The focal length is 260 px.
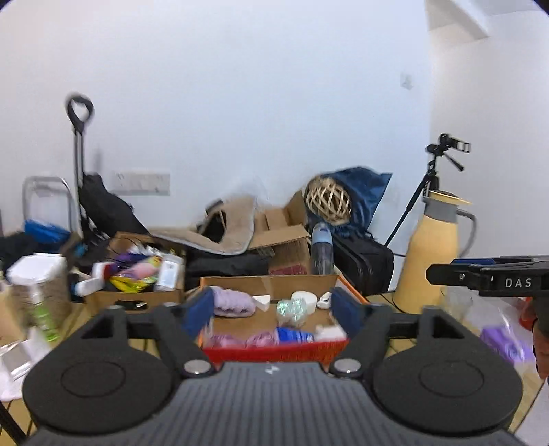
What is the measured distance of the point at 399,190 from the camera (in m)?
1.314

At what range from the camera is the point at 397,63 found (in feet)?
3.614

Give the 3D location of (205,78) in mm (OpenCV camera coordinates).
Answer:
(-278, -622, 900)

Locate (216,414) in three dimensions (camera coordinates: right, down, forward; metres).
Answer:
(-0.012, 0.039, 0.042)

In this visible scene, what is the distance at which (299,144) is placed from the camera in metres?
1.091

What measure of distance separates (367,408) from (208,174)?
41.53 inches

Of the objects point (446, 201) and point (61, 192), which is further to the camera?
point (61, 192)

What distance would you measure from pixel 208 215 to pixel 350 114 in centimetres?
81.5

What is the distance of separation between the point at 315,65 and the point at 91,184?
105.8 centimetres

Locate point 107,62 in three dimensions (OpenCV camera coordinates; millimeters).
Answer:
(-704, -707, 741)

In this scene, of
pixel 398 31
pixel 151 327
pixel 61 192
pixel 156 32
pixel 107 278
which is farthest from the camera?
pixel 398 31

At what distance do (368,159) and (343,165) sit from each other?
0.494 ft

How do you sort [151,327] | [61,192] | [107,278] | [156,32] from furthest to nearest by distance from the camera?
[61,192] > [156,32] > [107,278] > [151,327]

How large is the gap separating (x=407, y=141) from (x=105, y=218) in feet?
4.874

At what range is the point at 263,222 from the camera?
1.005 m

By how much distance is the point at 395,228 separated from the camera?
3.771 ft

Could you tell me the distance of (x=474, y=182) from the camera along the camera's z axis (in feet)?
4.552

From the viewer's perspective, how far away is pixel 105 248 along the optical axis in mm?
620

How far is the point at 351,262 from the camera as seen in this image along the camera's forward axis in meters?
0.700

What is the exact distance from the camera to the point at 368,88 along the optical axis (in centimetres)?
110.3

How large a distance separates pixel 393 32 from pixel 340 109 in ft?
2.272

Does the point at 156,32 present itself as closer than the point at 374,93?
Yes

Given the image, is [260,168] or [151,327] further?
[260,168]
